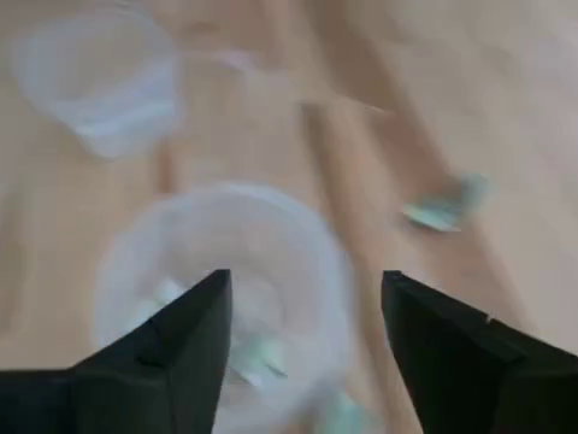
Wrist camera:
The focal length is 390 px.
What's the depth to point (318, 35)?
13 inches
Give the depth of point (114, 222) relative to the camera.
9 inches
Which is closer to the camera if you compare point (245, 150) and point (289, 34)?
point (245, 150)
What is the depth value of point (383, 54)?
12 inches
